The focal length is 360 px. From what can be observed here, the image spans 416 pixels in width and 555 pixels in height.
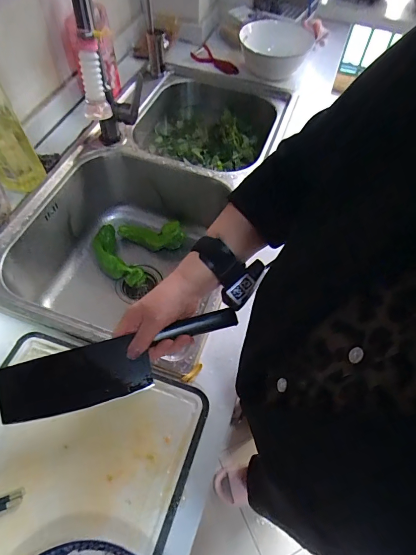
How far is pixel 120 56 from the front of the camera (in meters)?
1.031

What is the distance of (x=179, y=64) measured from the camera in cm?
101.2

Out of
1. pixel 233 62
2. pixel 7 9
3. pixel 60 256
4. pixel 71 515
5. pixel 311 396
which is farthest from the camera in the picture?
pixel 233 62

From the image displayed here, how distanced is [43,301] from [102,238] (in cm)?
19.6

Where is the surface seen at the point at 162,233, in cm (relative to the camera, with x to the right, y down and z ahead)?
(-11.4, -10.9, 89.6)

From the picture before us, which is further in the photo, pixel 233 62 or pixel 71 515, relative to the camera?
pixel 233 62

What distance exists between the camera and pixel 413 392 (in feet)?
0.712

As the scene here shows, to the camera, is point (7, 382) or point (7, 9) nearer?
point (7, 382)

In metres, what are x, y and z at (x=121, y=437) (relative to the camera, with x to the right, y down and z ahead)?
(-0.112, 0.206, 0.467)

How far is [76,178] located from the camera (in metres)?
0.806

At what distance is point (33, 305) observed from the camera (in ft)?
1.935

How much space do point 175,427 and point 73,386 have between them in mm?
142

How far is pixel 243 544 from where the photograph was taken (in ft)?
3.624

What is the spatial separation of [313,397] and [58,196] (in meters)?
0.684

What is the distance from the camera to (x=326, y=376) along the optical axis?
263 millimetres

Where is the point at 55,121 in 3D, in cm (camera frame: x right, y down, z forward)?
(-35.0, -35.8, 83.1)

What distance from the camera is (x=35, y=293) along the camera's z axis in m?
0.765

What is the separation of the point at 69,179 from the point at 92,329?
0.380 m

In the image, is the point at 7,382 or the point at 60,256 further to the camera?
the point at 60,256

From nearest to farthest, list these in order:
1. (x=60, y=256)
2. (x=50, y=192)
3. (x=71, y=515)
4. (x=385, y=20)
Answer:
(x=71, y=515), (x=50, y=192), (x=60, y=256), (x=385, y=20)

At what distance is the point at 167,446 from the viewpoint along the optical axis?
1.522ft

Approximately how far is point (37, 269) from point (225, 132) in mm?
565

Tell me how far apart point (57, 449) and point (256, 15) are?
1.184 meters
